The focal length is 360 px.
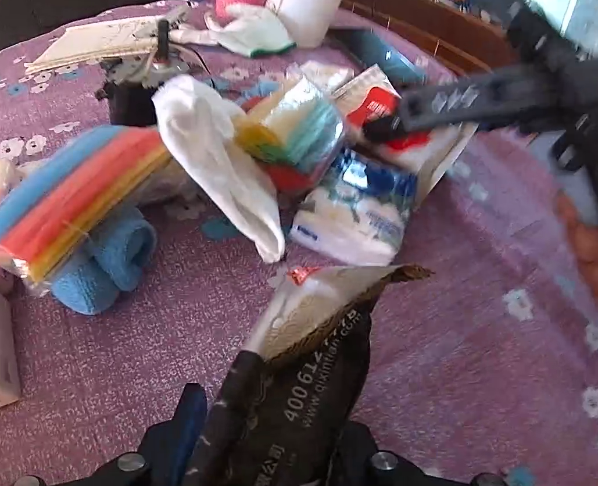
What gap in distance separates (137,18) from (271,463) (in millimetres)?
628

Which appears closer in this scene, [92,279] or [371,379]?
[92,279]

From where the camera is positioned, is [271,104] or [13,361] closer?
[13,361]

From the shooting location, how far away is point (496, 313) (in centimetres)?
18.1

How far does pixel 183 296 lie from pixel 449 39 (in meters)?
1.055

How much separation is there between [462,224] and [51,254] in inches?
9.19

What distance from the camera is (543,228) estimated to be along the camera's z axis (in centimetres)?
25.5

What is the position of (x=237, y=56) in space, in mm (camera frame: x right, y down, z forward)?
(-60, -210, 355)

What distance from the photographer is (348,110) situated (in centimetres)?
26.0

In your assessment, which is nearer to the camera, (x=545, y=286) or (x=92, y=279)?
(x=92, y=279)

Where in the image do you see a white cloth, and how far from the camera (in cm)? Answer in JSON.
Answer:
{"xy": [224, 158], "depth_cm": 13.5}

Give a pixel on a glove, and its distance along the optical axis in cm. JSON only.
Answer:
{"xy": [253, 30], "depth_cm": 36.0}

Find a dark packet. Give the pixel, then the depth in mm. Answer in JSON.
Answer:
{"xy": [259, 460], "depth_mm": 72}

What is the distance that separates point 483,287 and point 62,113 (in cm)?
34.8

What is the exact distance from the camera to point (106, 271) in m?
0.124

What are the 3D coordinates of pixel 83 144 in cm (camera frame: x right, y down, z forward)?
(-9.2, -4.7, 13.2)

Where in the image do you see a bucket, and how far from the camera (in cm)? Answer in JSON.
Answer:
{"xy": [306, 2], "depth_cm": 36.5}

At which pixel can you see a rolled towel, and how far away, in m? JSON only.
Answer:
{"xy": [108, 257], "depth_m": 0.120}

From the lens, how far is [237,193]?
0.136 meters

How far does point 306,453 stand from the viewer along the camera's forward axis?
0.252 ft

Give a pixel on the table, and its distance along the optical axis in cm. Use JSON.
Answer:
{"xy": [462, 374], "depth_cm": 15.1}

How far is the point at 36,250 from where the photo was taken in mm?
96

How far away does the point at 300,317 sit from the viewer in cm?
9.2
